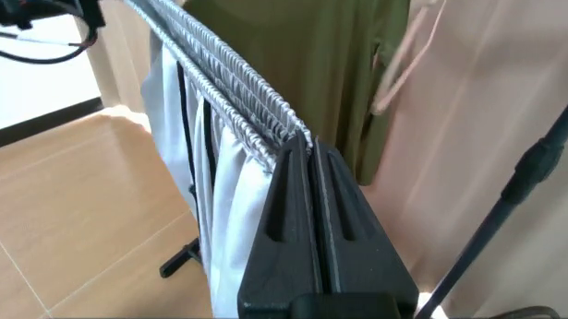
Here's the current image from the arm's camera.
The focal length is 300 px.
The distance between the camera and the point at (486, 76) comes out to 55 centimetres.
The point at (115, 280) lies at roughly 99 centimetres from the camera.
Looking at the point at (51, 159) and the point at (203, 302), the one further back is the point at (51, 159).
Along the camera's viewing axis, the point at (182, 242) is 109 centimetres out.
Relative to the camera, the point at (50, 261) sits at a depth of 104 centimetres.
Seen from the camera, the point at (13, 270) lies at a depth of 102 centimetres.
